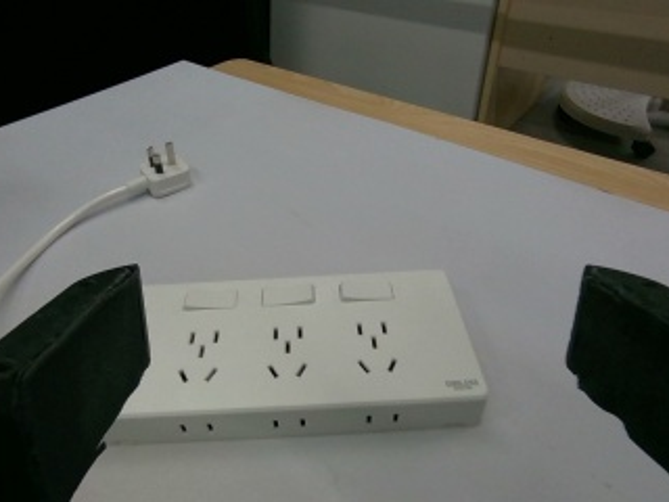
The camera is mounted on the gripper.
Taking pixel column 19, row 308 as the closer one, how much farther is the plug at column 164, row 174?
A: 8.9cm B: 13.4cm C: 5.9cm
A
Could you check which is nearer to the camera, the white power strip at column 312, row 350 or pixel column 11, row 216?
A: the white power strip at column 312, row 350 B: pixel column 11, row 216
A
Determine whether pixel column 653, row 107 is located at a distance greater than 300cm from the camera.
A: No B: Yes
A
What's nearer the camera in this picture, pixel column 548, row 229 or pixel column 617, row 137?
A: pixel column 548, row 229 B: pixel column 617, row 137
A
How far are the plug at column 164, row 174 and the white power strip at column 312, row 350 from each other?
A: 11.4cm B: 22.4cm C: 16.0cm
B
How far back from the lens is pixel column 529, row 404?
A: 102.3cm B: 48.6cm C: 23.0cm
C
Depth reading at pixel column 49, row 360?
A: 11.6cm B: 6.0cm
B
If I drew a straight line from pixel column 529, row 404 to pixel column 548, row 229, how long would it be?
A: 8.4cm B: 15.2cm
B
